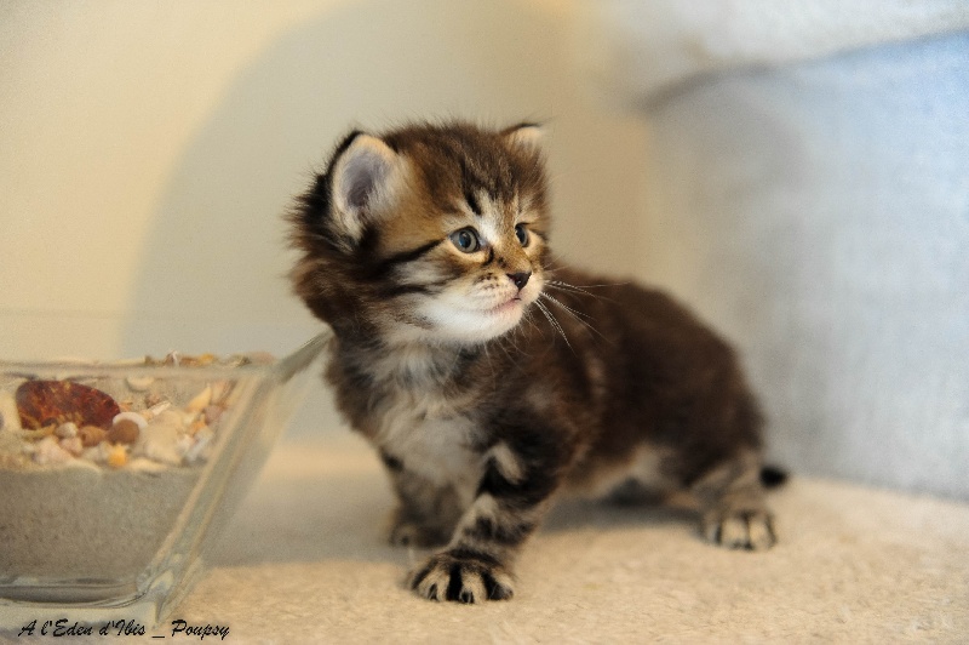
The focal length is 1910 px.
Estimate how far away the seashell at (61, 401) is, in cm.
42.4
